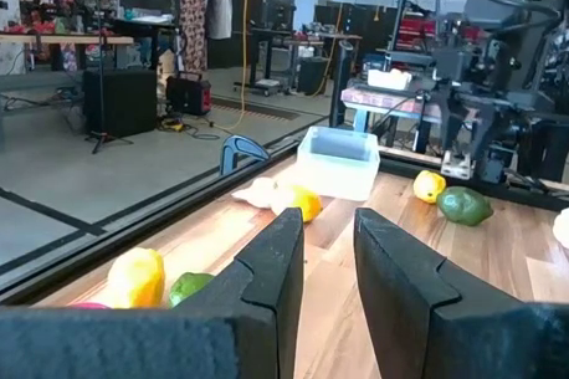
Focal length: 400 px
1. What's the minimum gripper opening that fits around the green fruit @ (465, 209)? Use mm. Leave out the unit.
50
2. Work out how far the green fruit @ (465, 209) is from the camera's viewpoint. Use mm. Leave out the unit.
565
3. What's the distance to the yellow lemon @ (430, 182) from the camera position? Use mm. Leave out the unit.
631
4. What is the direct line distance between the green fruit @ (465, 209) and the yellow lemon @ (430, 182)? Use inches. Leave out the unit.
3
